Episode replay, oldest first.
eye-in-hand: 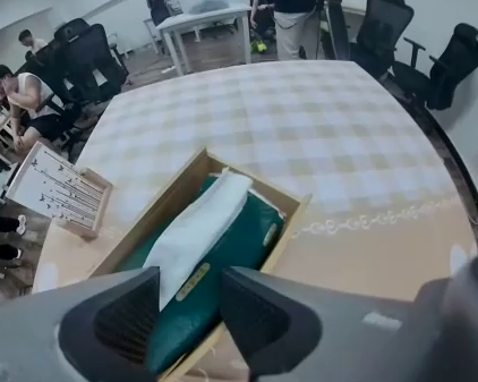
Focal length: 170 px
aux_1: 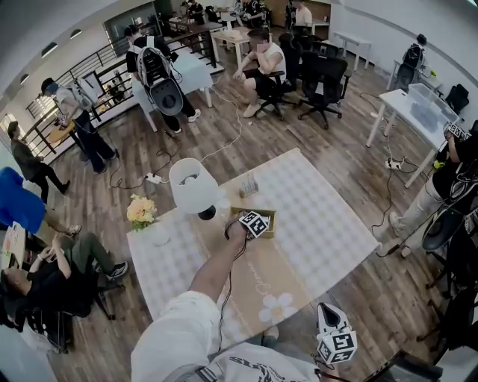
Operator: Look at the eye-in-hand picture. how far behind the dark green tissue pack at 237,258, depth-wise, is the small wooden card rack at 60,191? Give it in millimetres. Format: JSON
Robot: {"estimate_mm": 45}
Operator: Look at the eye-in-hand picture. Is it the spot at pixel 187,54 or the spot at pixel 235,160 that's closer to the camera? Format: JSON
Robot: {"estimate": "spot at pixel 235,160"}
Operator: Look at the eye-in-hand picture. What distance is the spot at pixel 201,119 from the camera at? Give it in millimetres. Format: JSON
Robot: {"estimate_mm": 327}
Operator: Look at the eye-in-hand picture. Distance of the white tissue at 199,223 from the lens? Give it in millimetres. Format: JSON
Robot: {"estimate_mm": 104}
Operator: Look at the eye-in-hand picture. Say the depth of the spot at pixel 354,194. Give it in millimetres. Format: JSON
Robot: {"estimate_mm": 237}
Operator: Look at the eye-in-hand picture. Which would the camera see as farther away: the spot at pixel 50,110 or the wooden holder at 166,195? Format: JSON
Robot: {"estimate": "spot at pixel 50,110"}
